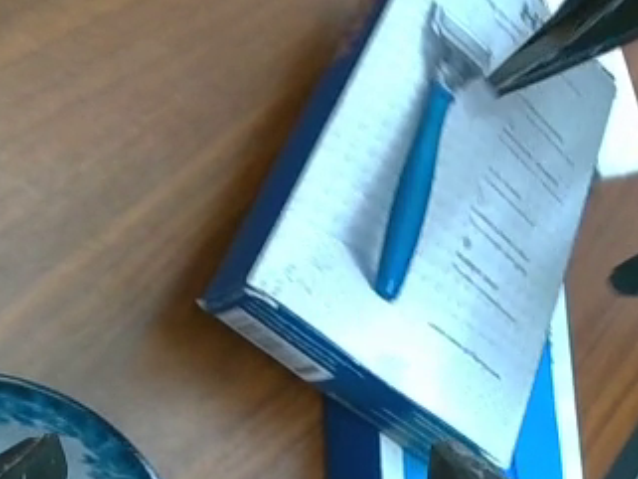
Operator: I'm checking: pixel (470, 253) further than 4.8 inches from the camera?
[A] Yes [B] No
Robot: A
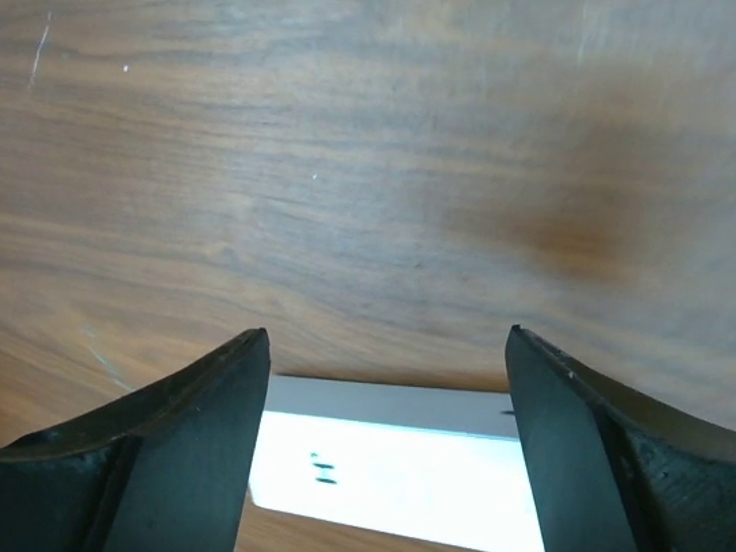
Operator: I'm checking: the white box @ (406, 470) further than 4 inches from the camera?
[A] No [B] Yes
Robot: B
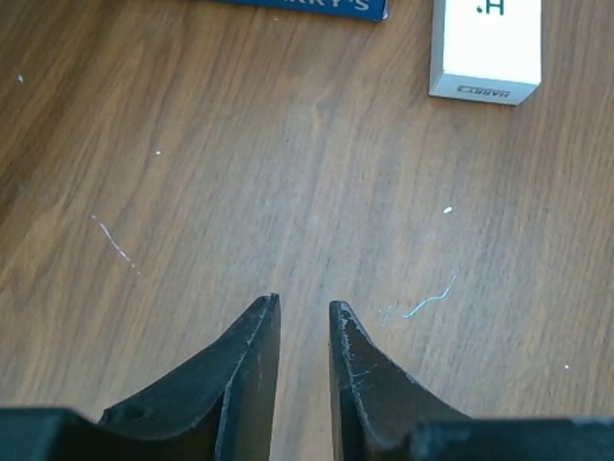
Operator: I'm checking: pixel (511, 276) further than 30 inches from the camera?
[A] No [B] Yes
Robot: A
